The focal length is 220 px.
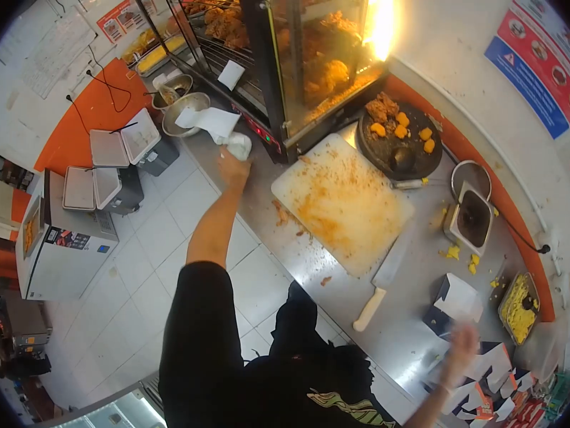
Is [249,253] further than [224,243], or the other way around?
[249,253]

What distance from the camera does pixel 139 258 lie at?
1.40m

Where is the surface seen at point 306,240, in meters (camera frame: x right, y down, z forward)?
(0.058, 0.072, 0.586)

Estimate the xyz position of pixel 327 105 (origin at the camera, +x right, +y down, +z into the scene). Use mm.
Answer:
(111, -287, 524)

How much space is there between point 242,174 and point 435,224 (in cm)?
58.5

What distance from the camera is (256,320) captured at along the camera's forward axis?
1.32m

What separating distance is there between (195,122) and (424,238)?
2.698 ft

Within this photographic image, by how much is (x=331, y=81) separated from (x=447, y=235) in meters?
0.56

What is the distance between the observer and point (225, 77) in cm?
56.4

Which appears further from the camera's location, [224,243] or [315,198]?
[315,198]

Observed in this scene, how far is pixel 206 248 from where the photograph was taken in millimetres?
340

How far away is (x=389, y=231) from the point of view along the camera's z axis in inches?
21.89

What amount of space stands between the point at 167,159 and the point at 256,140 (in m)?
1.20

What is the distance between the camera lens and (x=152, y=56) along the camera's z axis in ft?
2.67

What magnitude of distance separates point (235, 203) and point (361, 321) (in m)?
0.45

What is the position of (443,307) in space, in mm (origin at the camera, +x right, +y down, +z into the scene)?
(434, 254, 443)

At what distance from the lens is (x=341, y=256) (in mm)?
558

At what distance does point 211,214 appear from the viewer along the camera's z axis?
0.41 metres

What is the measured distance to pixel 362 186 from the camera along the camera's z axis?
59.2cm

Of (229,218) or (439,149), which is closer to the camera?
(229,218)

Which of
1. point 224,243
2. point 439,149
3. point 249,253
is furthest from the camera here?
point 249,253

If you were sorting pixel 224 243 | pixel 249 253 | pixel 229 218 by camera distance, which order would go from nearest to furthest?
pixel 224 243
pixel 229 218
pixel 249 253

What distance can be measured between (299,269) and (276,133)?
0.35 m
